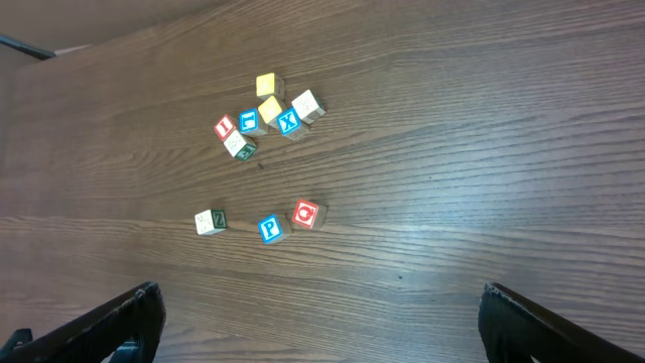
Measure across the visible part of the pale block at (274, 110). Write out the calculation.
True span ≈ 3.5 cm
Edge pixels: (264, 121), (282, 103)
Span in the image = √((282 − 264)² + (121 − 103)²) = 25 px
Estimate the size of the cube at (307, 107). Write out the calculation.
True span ≈ 3.8 cm
Edge pixels: (299, 95), (316, 119)
Span in the image = √((316 − 299)² + (119 − 95)²) = 29 px
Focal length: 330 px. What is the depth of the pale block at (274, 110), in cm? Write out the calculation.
Distance from the camera = focal length × true span / span in the image = 330 × 3.5 / 25 = 46.2 cm
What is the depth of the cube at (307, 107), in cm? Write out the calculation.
Distance from the camera = focal length × true span / span in the image = 330 × 3.8 / 29 = 43.2 cm
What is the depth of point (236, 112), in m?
0.516
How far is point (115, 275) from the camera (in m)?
0.581
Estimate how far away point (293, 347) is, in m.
0.426
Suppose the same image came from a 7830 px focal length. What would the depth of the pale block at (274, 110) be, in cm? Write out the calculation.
Distance from the camera = focal length × true span / span in the image = 7830 × 3.5 / 25 = 1096.2 cm
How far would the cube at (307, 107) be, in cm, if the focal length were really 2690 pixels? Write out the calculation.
Distance from the camera = focal length × true span / span in the image = 2690 × 3.8 / 29 = 352.5 cm
